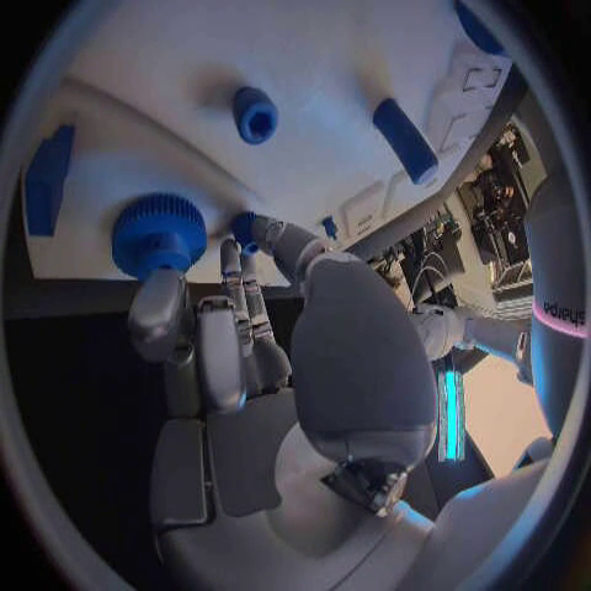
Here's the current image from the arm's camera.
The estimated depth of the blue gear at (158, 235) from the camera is 7cm.
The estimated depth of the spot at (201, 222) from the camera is 9cm.
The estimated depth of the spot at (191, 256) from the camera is 10cm.
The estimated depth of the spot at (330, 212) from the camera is 17cm.
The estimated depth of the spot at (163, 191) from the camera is 7cm.
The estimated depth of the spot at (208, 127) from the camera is 5cm.
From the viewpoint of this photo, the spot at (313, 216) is 17cm away.
